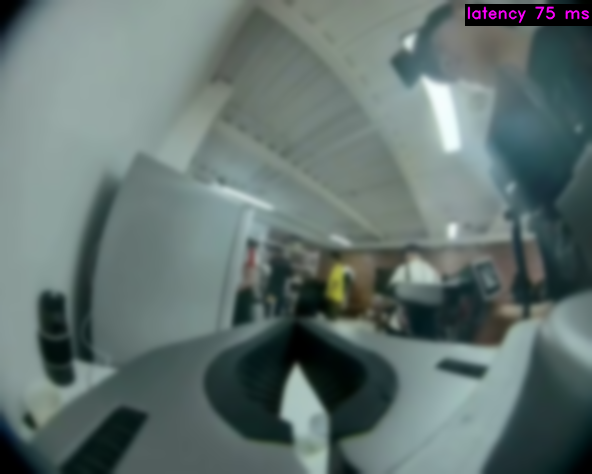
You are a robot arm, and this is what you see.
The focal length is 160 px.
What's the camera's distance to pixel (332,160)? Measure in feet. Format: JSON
{"answer_ft": 7.4}
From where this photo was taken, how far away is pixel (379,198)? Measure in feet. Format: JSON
{"answer_ft": 9.8}
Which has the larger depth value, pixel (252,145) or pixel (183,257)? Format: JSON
{"answer": "pixel (252,145)"}
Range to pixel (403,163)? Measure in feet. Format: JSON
{"answer_ft": 5.6}
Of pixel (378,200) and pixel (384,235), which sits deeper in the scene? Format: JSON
{"answer": "pixel (384,235)"}
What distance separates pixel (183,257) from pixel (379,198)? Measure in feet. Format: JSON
{"answer_ft": 11.0}
